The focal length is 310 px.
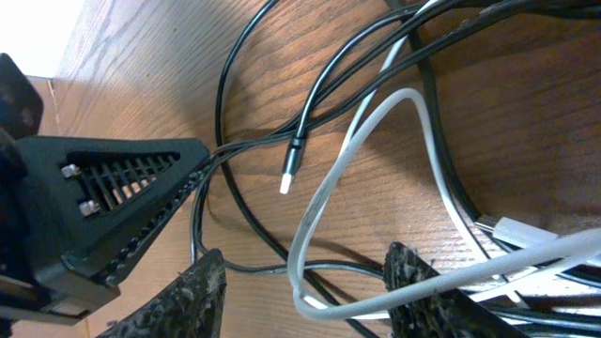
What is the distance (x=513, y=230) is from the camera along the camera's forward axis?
11.7 cm

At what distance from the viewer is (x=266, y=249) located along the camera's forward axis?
0.716 feet

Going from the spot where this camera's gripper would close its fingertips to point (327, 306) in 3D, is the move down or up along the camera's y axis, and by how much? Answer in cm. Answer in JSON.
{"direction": "down", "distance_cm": 4.8}

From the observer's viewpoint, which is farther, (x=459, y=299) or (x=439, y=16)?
(x=439, y=16)

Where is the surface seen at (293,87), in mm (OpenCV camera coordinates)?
(-3, -50, 192)

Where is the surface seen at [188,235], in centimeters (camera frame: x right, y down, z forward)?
(-10.5, 6.5, 29.3)

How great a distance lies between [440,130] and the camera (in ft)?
0.44

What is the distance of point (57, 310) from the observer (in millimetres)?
130

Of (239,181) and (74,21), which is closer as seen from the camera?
(239,181)

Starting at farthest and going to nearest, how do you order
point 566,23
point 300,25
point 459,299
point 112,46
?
point 112,46 > point 300,25 > point 566,23 > point 459,299

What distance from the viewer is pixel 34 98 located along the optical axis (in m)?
0.17

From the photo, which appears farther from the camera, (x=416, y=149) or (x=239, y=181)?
(x=239, y=181)

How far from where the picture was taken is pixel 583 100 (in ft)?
0.34

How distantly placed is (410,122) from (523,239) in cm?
6.6

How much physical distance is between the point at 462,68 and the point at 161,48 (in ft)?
0.94

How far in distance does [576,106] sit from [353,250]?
11.4 centimetres

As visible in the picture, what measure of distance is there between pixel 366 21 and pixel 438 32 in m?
0.04

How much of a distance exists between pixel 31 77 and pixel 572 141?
2.675ft

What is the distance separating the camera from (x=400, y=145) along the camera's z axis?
0.15 metres

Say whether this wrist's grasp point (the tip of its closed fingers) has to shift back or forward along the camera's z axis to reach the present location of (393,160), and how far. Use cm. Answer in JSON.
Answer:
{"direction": "forward", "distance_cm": 5.6}

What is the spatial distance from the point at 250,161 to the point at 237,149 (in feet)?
0.04

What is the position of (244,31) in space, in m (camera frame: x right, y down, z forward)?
(-0.037, -0.095, 0.212)

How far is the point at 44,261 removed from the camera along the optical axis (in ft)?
0.37

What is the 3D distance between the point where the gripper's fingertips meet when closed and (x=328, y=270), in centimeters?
9.4

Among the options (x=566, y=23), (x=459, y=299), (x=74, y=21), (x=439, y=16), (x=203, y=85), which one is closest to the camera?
(x=459, y=299)

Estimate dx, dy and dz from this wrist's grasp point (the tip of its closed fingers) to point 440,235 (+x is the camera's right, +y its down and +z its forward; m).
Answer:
(0.065, -0.004, 0.043)

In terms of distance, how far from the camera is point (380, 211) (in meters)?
0.16
